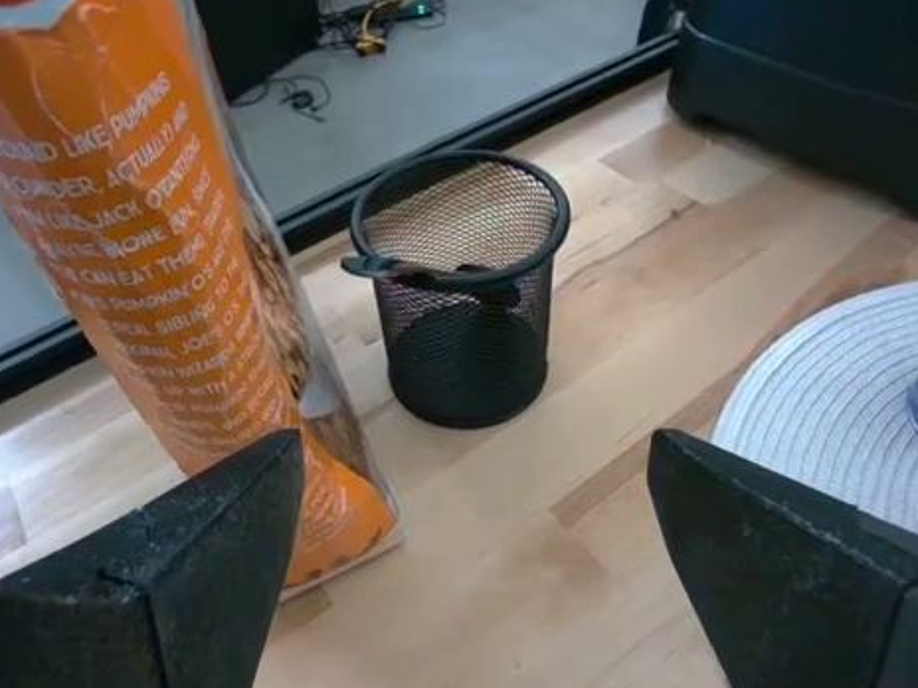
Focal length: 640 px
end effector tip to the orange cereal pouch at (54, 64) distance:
8 centimetres
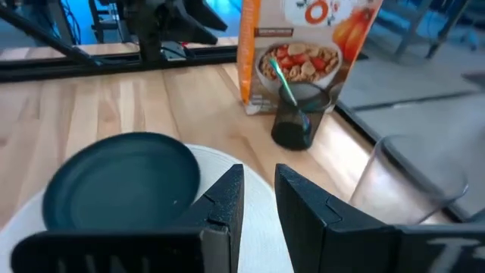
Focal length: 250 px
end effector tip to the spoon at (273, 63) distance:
39 centimetres
